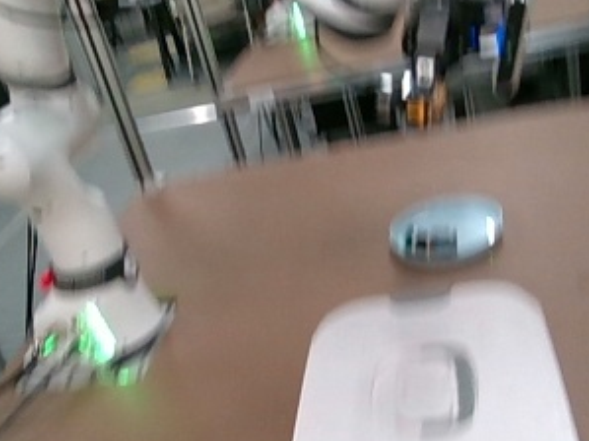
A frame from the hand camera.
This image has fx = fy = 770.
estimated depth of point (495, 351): 0.71 meters
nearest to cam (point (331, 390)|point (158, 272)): Point (331, 390)
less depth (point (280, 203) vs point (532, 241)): Point (532, 241)
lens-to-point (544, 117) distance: 1.59 meters
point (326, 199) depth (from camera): 1.49 meters
